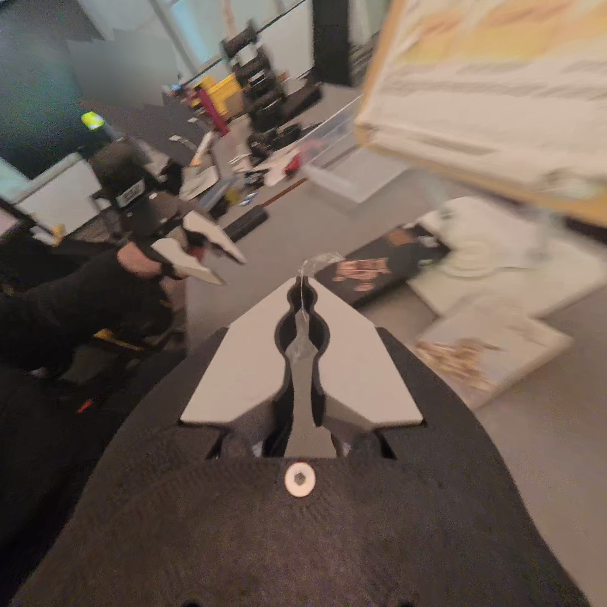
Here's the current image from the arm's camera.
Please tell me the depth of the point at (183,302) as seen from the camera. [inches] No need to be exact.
69
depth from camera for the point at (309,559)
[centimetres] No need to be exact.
4
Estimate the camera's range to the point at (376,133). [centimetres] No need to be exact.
28
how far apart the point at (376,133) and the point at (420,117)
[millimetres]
46
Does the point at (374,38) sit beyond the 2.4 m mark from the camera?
Yes
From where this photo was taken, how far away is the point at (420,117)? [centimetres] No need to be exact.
25
